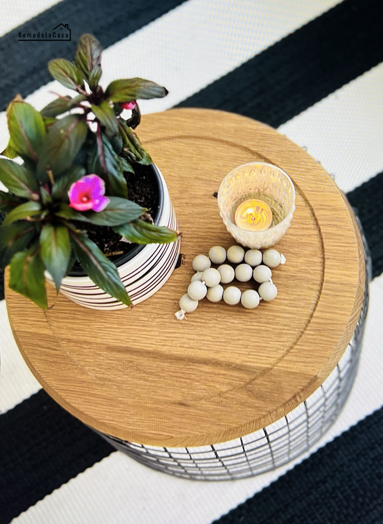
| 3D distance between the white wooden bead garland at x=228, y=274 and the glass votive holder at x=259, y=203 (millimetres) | 89 |
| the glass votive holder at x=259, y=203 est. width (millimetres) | 80 |
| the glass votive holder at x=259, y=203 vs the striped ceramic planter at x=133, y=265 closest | striped ceramic planter |
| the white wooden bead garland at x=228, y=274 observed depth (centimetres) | 76.5 |
